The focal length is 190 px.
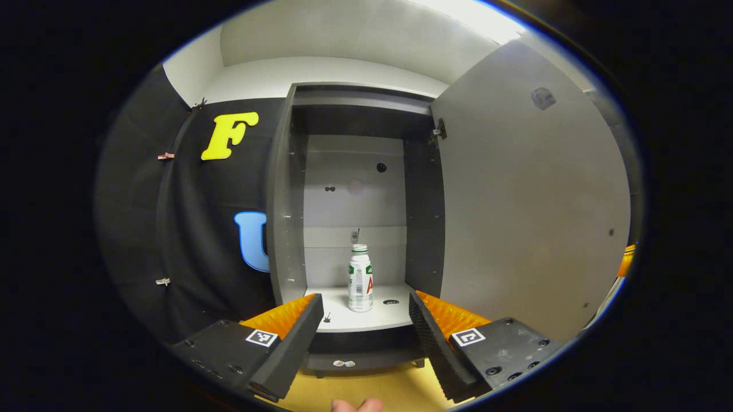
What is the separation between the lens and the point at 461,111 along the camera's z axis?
289 millimetres

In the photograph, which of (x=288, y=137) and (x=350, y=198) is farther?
(x=350, y=198)

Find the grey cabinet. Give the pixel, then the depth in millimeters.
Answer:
(283, 195), 343 millimeters

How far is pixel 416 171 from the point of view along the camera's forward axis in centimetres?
54.9

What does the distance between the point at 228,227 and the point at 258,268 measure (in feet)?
0.797

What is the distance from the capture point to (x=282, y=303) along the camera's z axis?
27.4 cm

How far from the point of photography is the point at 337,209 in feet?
1.973

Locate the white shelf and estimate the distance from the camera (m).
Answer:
[372,320], 0.359 m

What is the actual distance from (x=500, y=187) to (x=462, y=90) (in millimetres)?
246

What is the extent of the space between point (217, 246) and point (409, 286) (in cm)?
82.2

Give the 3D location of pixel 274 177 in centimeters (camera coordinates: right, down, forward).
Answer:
(-15.9, -6.2, 28.9)

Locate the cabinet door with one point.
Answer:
(532,199)

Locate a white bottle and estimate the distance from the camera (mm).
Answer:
(360, 278), 401 mm

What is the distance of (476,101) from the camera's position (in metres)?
0.238

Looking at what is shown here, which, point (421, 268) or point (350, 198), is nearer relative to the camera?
point (421, 268)

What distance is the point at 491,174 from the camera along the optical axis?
24.3cm

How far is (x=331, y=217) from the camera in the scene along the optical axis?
59.5 centimetres

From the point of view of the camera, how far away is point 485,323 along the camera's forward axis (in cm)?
7.4

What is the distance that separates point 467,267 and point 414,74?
1570mm

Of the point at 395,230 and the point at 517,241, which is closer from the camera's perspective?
the point at 517,241

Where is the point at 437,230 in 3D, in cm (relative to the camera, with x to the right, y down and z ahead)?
(17.8, 6.0, 42.2)
